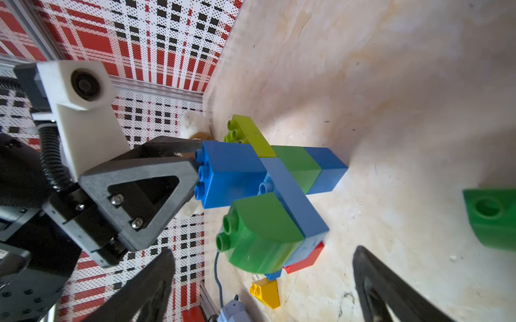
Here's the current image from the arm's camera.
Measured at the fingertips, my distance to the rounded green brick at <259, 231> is 20 millimeters.
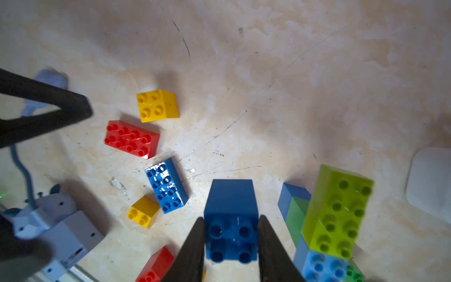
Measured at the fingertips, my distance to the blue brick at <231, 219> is 9 millimeters.
